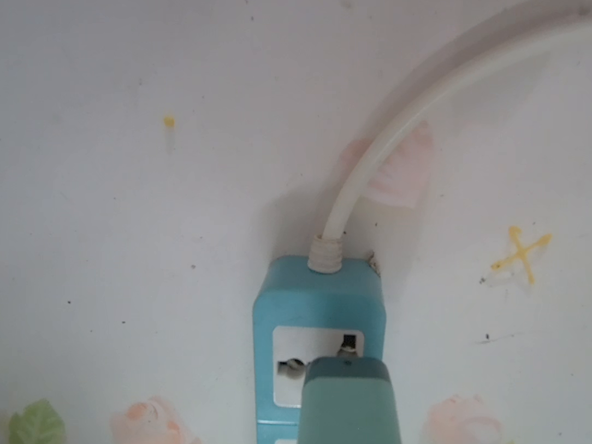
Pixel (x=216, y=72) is 0.0 centimetres above the table.
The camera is 15.0 centimetres above the table.
